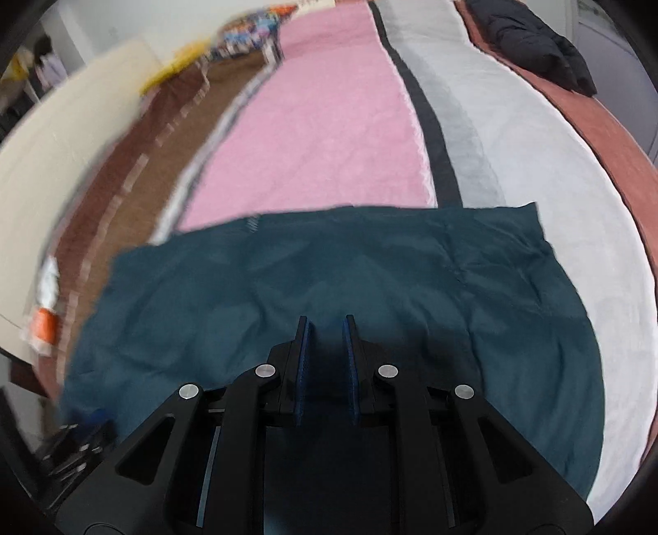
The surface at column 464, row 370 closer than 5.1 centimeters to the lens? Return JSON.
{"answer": false}
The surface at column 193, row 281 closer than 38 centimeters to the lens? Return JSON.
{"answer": true}
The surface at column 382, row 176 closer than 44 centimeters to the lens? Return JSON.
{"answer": true}
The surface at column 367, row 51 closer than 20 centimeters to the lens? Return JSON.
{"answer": false}
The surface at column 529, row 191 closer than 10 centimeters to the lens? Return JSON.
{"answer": false}
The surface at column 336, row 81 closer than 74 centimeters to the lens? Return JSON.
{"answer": true}
